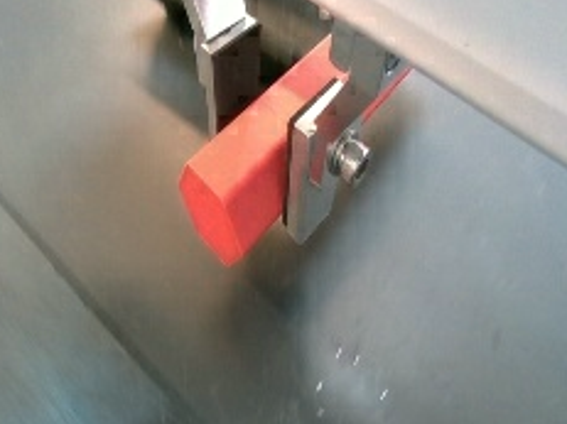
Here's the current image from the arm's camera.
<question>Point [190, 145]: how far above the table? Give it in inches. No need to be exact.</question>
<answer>0</answer>
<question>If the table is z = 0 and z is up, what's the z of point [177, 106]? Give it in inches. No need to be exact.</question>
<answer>0</answer>
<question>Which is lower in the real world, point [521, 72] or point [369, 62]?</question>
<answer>point [369, 62]</answer>
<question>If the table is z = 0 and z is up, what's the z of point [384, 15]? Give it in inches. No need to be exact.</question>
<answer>4</answer>
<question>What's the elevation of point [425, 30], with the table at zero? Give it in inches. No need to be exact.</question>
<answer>4</answer>
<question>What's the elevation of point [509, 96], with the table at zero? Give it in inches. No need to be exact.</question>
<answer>4</answer>
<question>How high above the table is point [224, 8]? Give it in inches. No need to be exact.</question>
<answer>3</answer>
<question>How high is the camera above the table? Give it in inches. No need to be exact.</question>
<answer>6</answer>
